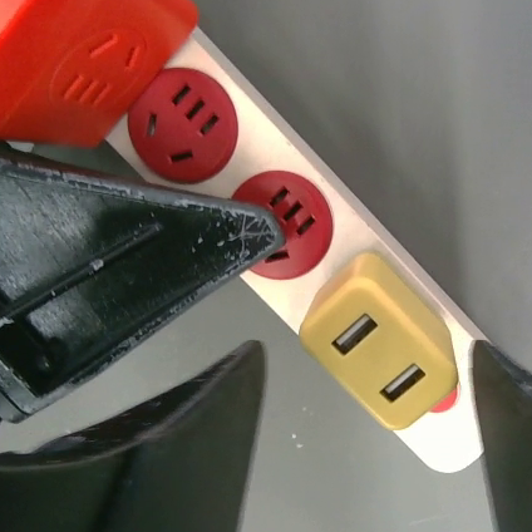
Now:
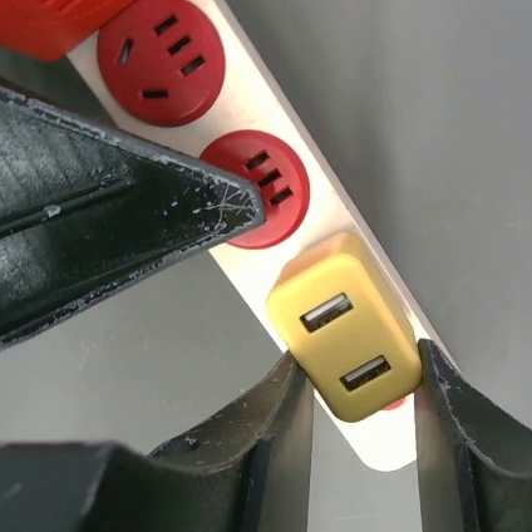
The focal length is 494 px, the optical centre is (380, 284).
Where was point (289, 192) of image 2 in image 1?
[312, 221]
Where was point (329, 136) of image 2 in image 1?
[345, 158]
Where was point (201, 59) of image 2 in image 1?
[215, 117]
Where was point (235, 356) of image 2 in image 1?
[293, 378]
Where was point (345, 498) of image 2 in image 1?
[418, 502]
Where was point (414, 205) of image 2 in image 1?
[438, 209]
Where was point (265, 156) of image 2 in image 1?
[285, 191]
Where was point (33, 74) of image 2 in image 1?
[82, 154]
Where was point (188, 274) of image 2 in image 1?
[239, 308]
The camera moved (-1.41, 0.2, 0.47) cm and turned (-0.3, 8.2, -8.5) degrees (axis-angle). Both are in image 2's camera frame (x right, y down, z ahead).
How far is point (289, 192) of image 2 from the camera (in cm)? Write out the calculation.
Match in image 1: (312, 221)
Lens distortion: small
Without the rotation = (312, 221) rotated by (0.3, -8.2, 8.5) degrees = (249, 202)
Disparity in x = 249 - 289 = -40 px
Pixels from centre = 249 - 380 = -131 px
Depth = (focal length × move right - pixels from centre × move ahead) / disparity = (494 × (-1.41) - (-131) × 0.47) / (-40) = (-696.54 - (-61.57)) / (-40) = -634.97 / (-40) = 15.9 cm
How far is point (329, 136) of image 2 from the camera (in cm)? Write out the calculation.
Match in image 1: (345, 158)
Lens distortion: small
Without the rotation = (345, 158) rotated by (0.3, -8.2, 8.5) degrees = (293, 144)
Disparity in x = 293 - 329 = -36 px
Pixels from centre = 293 - 380 = -87 px
Depth = (focal length × move right - pixels from centre × move ahead) / disparity = (494 × (-1.41) - (-87) × 0.47) / (-36) = (-696.54 - (-40.89)) / (-36) = -655.65 / (-36) = 18.2 cm
